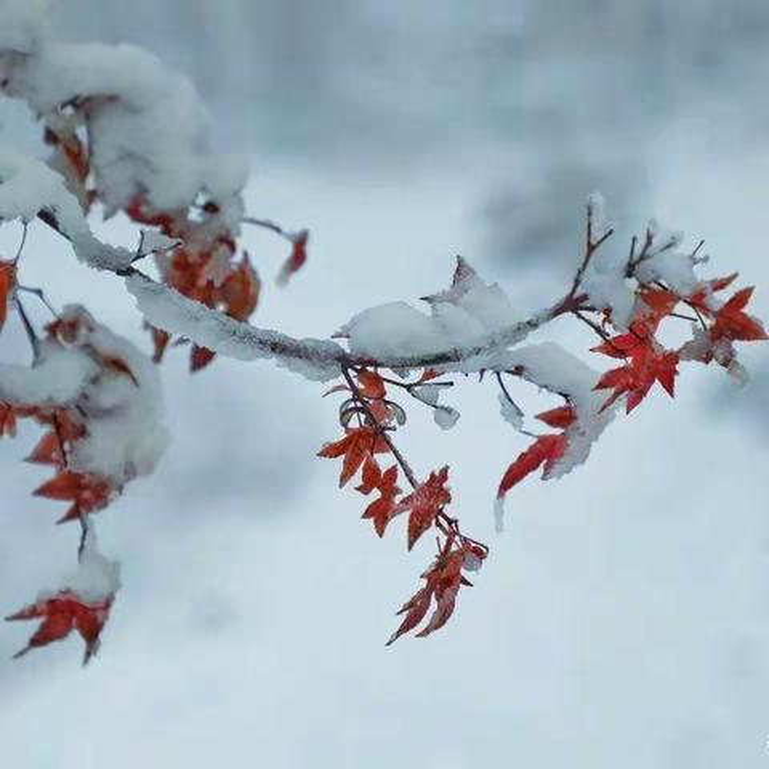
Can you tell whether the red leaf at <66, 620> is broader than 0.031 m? Yes
